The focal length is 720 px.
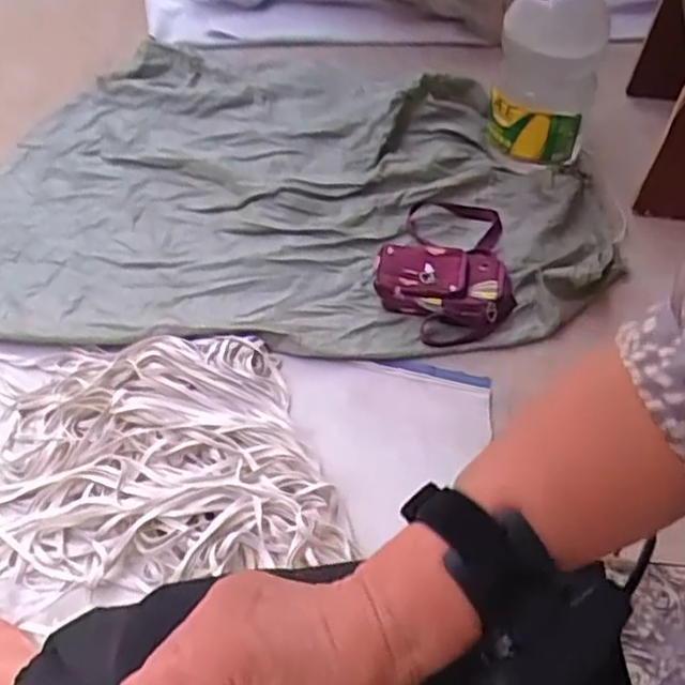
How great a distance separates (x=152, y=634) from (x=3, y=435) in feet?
1.87

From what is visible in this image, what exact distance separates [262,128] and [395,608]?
124.4 centimetres

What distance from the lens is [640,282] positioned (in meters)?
1.11

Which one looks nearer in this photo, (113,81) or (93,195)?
(93,195)

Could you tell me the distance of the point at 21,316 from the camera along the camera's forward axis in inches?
42.34

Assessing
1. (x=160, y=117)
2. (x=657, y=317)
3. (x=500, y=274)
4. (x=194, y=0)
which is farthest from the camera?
(x=194, y=0)

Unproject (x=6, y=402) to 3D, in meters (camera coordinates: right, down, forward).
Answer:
(-0.444, 0.080, 0.956)

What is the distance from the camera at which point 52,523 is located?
2.678 feet

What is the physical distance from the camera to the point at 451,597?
0.902 ft

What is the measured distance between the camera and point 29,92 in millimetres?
1432

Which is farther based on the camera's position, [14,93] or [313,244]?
[14,93]

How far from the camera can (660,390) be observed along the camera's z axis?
0.915 ft

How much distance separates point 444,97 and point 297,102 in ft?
0.98

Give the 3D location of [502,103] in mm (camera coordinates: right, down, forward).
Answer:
(289, -432, 1305)

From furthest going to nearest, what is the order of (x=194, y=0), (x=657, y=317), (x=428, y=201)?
(x=194, y=0)
(x=428, y=201)
(x=657, y=317)

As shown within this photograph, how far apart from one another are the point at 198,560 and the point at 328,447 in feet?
0.68

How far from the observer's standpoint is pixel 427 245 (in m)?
1.18

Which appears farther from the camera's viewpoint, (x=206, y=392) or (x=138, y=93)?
(x=138, y=93)

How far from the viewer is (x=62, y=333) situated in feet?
3.42

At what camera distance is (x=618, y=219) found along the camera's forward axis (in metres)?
1.22

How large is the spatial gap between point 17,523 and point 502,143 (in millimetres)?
1031

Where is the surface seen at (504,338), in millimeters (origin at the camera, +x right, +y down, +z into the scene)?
(233, -5, 1041)

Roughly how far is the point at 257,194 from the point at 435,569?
3.376ft
